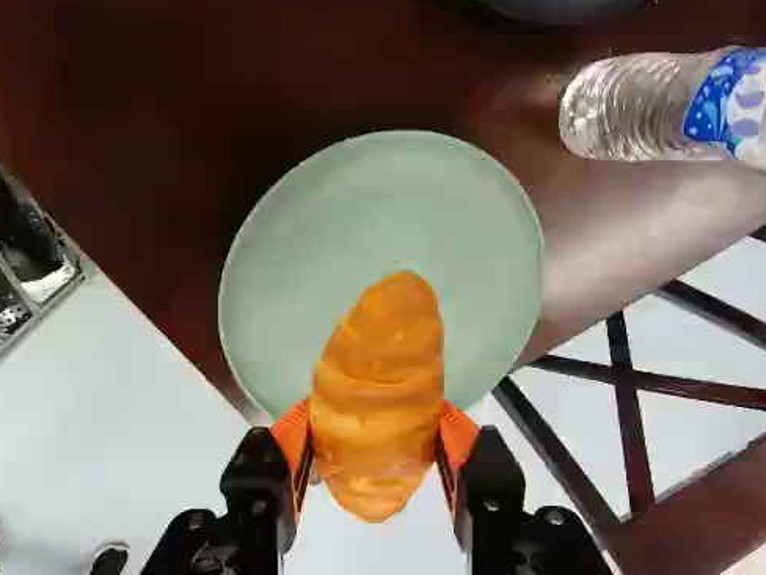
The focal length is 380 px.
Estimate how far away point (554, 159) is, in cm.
28.1
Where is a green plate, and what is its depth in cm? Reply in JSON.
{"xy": [325, 249], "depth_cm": 26.1}
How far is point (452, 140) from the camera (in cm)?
23.7
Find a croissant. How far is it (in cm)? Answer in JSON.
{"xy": [390, 349], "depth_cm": 14.9}
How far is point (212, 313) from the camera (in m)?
0.27
